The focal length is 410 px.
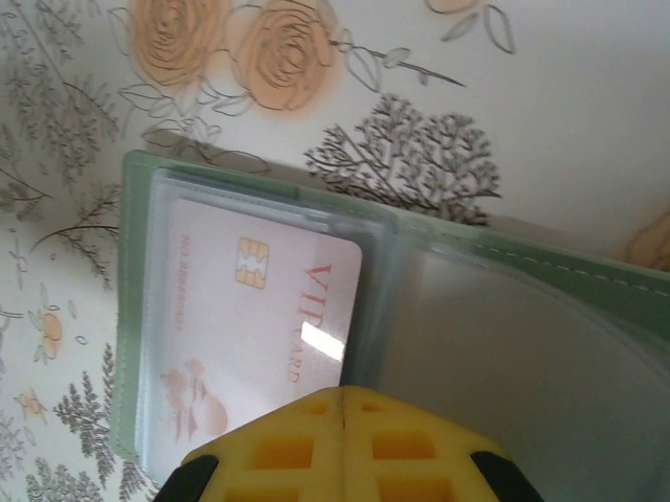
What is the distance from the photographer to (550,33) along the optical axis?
7.5cm

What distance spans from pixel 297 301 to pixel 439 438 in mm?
47

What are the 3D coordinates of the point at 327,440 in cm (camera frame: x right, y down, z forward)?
(-0.2, 3.1, 6.7)

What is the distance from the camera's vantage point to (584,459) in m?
0.080

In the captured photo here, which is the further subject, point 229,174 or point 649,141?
point 229,174

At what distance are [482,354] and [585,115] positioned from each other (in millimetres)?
50

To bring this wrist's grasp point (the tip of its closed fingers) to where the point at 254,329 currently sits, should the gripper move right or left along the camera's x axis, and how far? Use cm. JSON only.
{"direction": "left", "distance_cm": 2.3}

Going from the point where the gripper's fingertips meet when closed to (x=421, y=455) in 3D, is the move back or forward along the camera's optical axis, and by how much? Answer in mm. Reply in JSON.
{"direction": "back", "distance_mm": 22}

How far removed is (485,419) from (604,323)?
32mm

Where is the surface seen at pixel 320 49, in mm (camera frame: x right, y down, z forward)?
(-4, -48, 97)

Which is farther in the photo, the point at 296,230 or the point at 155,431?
the point at 155,431

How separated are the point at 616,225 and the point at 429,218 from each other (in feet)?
0.113

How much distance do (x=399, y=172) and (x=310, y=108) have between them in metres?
0.028

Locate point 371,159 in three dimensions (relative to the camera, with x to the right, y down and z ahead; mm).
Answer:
(8, -21, 94)

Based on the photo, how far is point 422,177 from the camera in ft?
0.292

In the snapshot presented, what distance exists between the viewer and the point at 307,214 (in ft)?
0.327

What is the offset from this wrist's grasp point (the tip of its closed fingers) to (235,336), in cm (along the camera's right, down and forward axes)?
(-2.9, -1.2, 1.8)

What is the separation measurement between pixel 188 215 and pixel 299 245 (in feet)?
0.122

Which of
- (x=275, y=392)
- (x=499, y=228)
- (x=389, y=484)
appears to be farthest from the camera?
(x=275, y=392)

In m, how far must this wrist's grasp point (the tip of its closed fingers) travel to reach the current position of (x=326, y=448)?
0.028

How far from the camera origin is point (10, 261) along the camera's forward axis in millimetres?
174

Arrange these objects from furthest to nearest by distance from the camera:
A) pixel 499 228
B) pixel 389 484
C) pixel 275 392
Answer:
pixel 275 392 → pixel 499 228 → pixel 389 484

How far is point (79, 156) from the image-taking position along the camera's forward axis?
0.472 feet

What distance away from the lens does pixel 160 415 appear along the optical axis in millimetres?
132

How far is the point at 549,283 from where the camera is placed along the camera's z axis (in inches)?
3.10

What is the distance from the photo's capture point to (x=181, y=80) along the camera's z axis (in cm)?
11.8

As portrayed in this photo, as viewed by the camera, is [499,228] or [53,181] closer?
[499,228]
